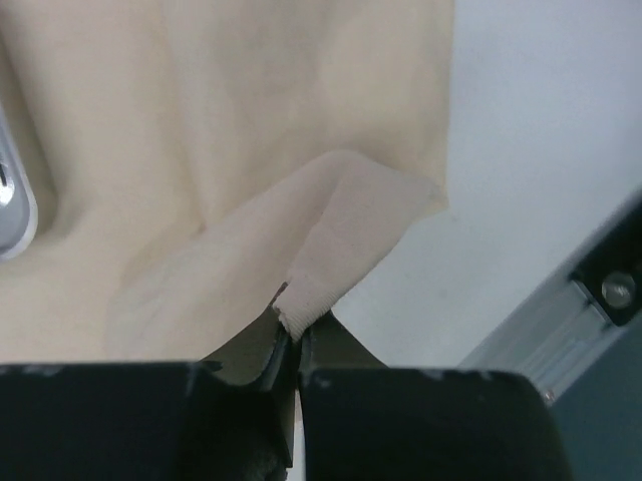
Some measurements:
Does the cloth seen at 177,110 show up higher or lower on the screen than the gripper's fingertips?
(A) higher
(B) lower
A
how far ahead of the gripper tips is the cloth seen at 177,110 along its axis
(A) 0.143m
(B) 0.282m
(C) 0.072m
A
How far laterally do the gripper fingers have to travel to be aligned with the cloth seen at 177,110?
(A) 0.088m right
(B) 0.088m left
B
